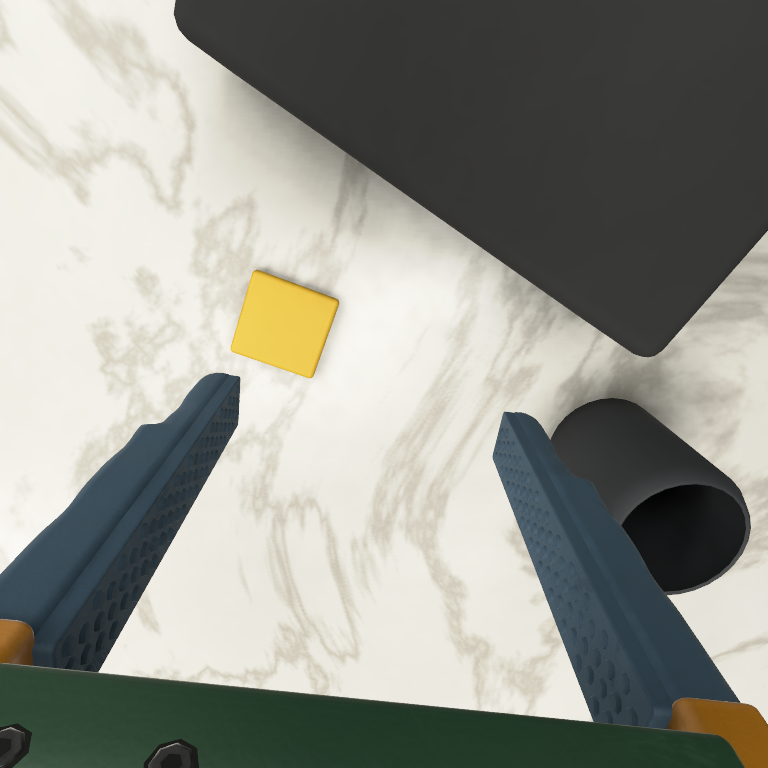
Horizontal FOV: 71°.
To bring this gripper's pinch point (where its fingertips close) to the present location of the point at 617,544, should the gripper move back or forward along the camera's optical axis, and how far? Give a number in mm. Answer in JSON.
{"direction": "back", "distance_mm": 60}

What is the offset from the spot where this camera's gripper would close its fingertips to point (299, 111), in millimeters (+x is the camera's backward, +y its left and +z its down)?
(-67, 33, -130)

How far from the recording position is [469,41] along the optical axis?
0.22m

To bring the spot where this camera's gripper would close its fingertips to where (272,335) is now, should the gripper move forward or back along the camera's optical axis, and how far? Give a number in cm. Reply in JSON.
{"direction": "forward", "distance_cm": 19.5}

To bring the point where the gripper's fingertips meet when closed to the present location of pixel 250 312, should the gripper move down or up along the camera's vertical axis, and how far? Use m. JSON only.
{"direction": "up", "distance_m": 0.058}

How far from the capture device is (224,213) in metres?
0.34

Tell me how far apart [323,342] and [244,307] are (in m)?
0.06

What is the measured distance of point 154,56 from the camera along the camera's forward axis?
1.014ft

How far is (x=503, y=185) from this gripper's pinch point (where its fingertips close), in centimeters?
14.0

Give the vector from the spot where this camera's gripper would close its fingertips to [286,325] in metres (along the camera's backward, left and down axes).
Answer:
(-0.193, 0.061, -0.050)

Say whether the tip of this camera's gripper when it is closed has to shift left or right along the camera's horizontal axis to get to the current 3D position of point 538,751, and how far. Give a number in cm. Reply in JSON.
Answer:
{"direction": "right", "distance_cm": 2.0}

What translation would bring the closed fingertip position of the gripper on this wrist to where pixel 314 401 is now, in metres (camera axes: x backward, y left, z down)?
(-0.222, 0.046, 0.002)

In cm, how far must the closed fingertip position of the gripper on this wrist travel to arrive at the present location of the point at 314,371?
21.2

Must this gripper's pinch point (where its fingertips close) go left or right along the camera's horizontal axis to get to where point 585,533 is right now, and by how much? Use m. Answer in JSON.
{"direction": "right", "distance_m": 0.046}

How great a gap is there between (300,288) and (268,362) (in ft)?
0.19

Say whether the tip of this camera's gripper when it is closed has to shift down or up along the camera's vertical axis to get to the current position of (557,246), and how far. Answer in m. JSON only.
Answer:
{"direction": "up", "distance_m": 0.076}

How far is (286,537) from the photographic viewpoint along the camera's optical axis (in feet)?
1.42

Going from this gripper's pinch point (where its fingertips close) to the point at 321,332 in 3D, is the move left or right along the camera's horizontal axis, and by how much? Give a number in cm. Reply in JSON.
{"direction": "left", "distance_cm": 3.8}

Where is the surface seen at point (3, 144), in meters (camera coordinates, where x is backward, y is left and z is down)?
(-0.324, 0.230, -0.145)

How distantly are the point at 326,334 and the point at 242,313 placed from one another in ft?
0.19
